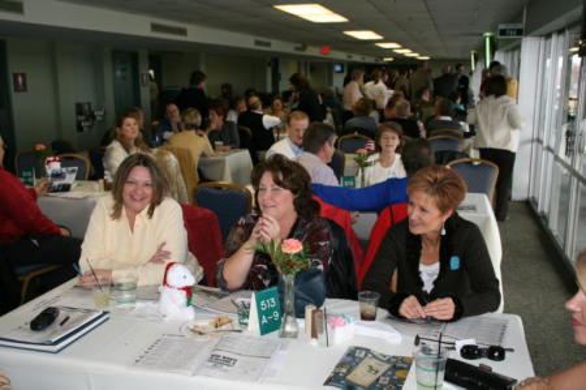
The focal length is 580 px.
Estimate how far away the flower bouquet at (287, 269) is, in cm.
202.7
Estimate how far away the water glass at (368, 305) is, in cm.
216.0
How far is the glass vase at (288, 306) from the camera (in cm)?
203.5
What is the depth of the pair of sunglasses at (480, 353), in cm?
187.2
